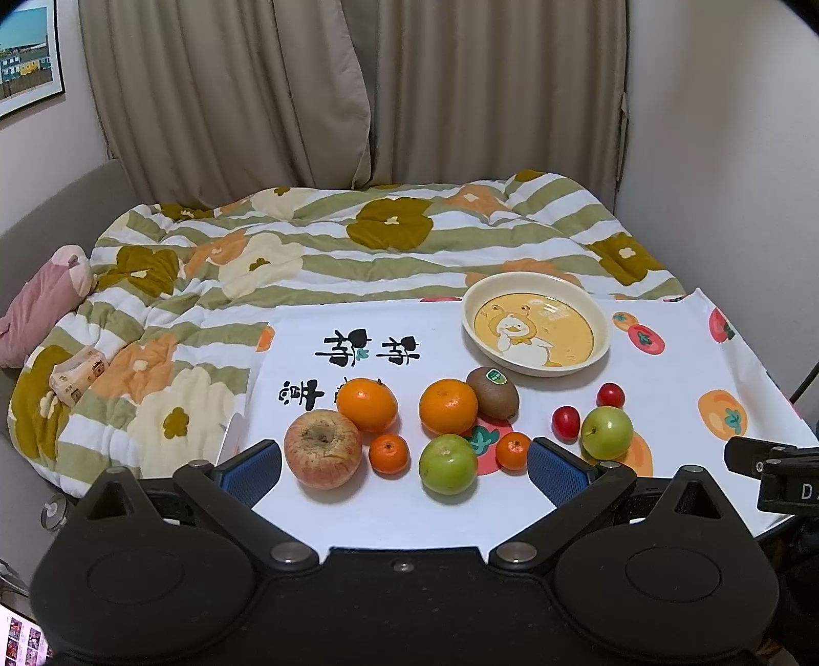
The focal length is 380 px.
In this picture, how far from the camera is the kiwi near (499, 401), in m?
It's roughly 0.377 meters from the lens.
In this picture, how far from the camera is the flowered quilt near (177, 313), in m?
It's roughly 0.899 meters from the lens.
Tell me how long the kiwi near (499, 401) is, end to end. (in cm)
6.0 centimeters.
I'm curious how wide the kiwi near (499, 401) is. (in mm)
Maybe 41 millimeters.
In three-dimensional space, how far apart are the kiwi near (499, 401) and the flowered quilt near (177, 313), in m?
Around 0.891 meters.
